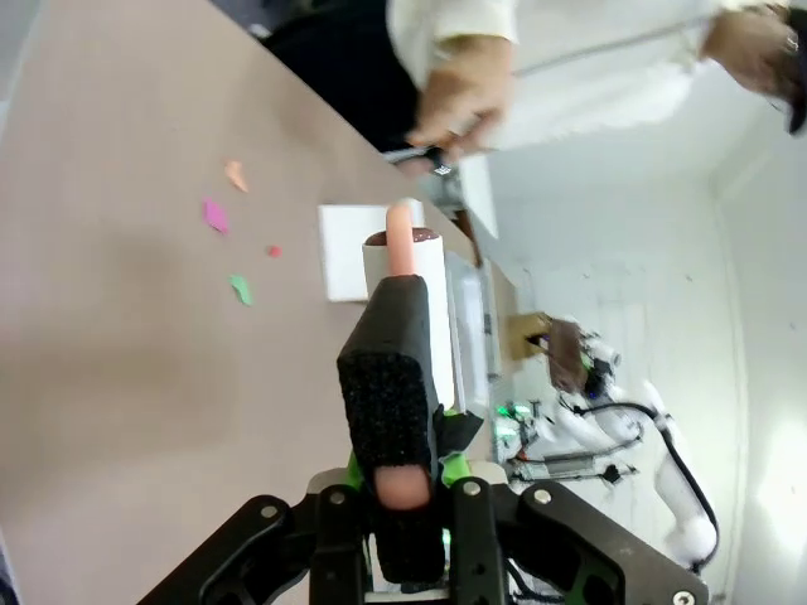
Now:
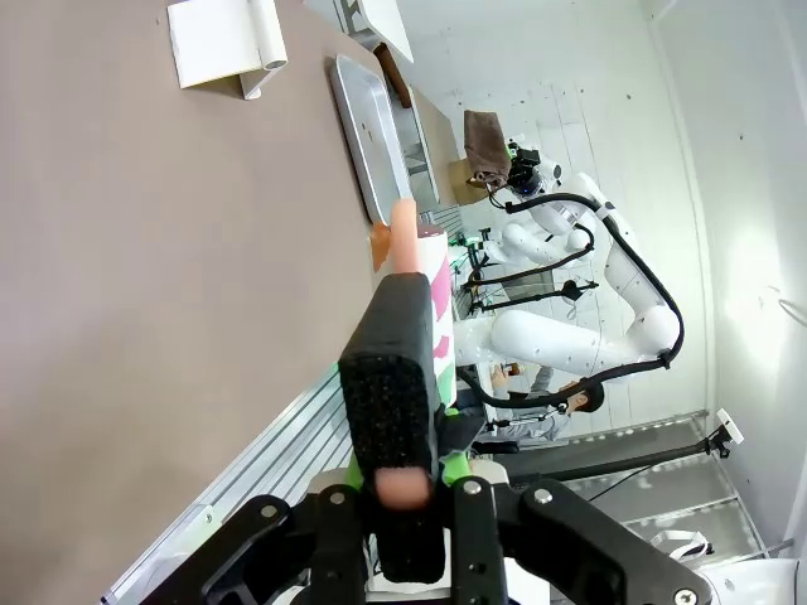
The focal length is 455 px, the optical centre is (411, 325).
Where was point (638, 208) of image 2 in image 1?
[686, 395]
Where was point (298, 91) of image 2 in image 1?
hidden
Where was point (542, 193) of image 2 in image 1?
[608, 399]
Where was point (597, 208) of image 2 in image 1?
[654, 416]
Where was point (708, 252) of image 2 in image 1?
[747, 440]
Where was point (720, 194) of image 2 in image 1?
[766, 383]
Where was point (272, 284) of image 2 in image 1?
hidden
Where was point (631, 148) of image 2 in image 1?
[685, 332]
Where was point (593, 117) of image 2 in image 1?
[652, 299]
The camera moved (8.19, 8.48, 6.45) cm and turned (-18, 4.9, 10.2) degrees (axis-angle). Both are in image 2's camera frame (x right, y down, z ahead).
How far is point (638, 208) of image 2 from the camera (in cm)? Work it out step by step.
In image 1: (686, 395)
Lens distortion: too large to triangulate
Estimated depth: about 368.7 cm
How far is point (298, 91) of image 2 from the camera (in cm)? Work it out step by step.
In image 1: hidden, so can't triangulate
Estimated depth: about 62.0 cm
